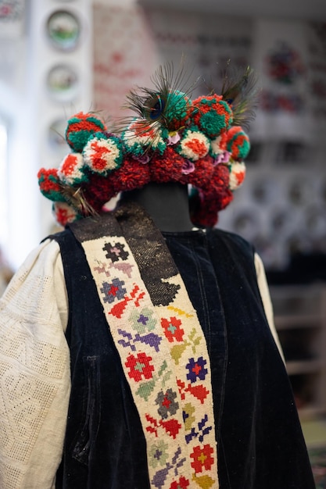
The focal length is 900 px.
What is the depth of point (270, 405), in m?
1.696
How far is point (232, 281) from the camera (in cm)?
173.7
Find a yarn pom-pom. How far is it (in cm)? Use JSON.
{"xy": [212, 115], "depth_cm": 164.8}
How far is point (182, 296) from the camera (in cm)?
164.1
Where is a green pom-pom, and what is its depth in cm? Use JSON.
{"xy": [82, 130], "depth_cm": 166.7}
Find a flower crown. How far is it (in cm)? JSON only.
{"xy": [156, 149], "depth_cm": 164.1}
